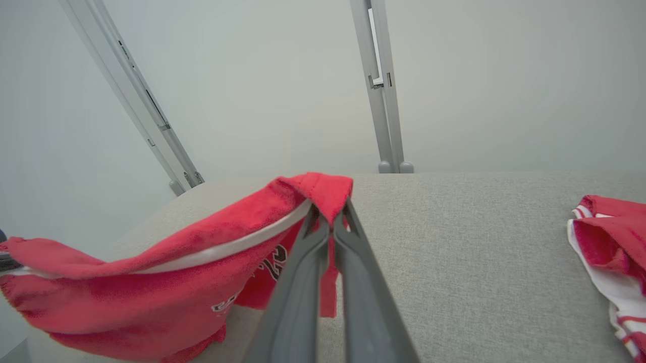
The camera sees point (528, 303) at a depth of 21.5 cm.
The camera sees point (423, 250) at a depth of 29.3 cm.
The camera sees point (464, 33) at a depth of 52.8 cm.
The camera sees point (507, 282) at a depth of 23.5 cm.
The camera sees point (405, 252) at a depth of 29.7 cm.
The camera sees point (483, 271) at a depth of 25.1 cm.
